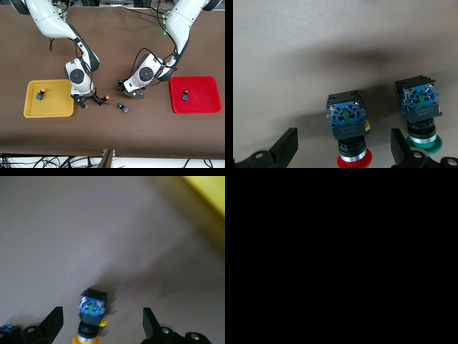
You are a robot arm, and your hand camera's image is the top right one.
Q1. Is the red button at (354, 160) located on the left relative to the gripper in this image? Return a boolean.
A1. False

